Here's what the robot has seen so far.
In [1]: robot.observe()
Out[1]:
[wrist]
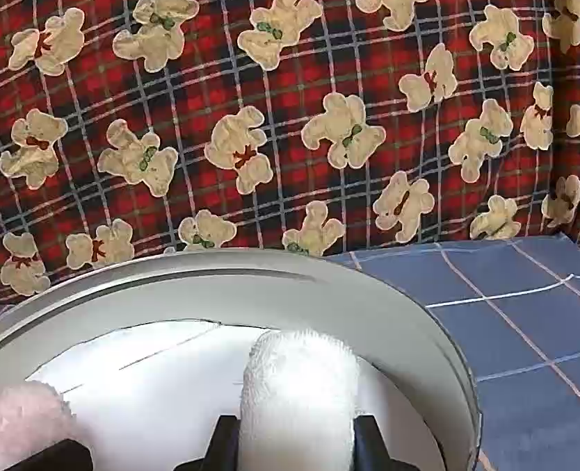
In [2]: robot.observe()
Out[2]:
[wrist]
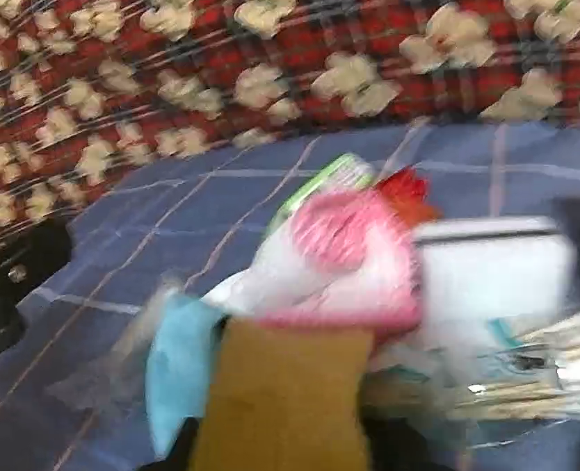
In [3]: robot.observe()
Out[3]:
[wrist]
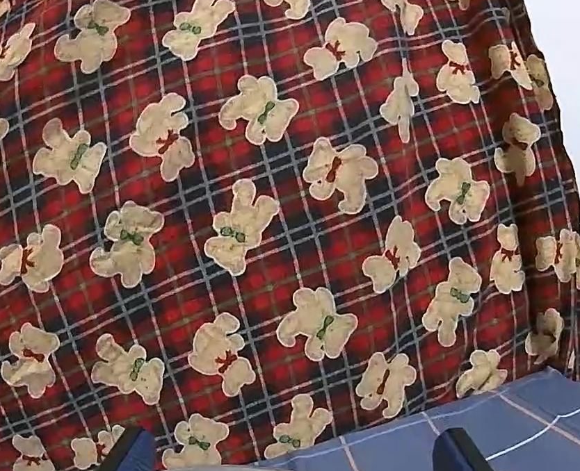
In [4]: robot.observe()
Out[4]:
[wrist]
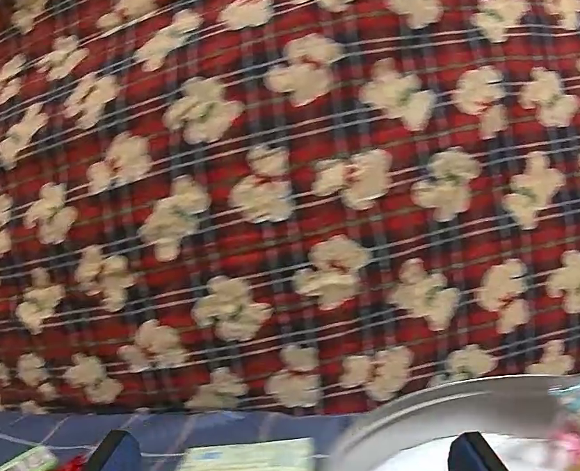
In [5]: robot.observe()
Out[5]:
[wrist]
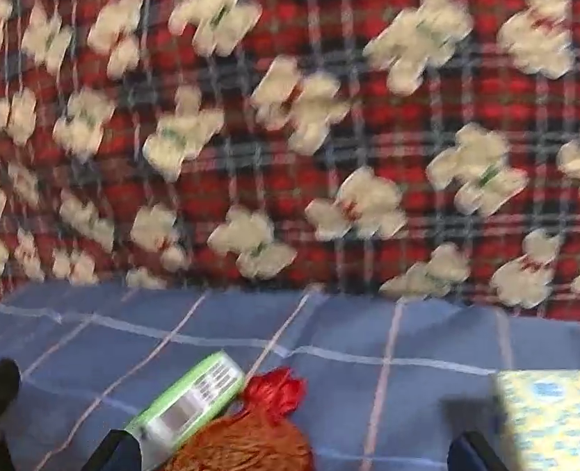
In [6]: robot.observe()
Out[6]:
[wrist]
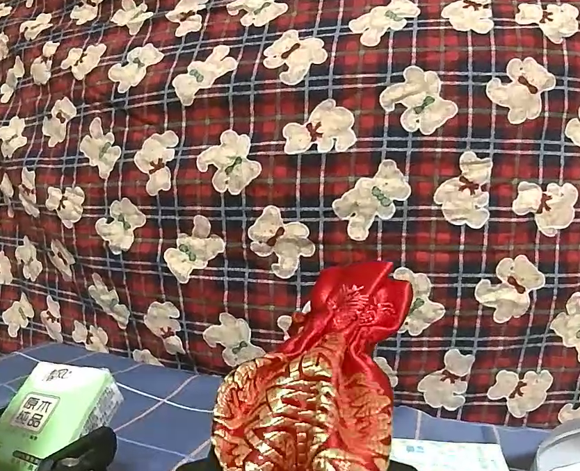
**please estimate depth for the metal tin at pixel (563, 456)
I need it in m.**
roughly 0.271 meters

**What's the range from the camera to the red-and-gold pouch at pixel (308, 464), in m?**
roughly 0.081 meters

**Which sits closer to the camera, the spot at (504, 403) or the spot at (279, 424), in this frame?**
the spot at (279, 424)

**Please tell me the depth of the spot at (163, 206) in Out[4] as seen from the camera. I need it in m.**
roughly 0.428 meters

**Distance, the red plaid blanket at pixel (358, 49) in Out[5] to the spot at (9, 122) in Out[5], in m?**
roughly 0.368 meters

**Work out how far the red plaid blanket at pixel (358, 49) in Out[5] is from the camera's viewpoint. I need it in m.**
roughly 0.296 meters

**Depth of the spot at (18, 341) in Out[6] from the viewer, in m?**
roughly 0.622 meters

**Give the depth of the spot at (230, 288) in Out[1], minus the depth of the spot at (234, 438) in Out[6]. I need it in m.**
0.197 meters

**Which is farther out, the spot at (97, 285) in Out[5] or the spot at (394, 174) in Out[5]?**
the spot at (97, 285) in Out[5]

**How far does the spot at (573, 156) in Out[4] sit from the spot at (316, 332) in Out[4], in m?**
roughly 0.355 meters

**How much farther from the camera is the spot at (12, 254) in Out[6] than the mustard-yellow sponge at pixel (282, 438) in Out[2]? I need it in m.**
0.536 meters

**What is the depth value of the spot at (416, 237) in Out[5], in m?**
roughly 0.343 meters

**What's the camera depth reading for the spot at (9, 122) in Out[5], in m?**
roughly 0.391 meters

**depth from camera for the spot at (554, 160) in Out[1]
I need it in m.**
roughly 0.423 meters

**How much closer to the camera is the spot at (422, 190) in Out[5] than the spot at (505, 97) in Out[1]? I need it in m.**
0.064 meters

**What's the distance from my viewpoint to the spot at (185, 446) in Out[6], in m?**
roughly 0.325 meters

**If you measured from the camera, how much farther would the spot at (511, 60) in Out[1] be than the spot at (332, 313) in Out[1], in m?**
roughly 0.116 meters

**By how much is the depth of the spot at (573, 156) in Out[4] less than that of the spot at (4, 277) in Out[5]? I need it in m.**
0.127 meters

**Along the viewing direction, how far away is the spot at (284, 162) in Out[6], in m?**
roughly 0.444 meters

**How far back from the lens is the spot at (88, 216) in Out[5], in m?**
roughly 0.427 meters

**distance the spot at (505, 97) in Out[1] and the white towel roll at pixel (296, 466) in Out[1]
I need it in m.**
roughly 0.426 meters

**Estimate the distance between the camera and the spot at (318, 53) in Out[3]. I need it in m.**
roughly 0.402 meters

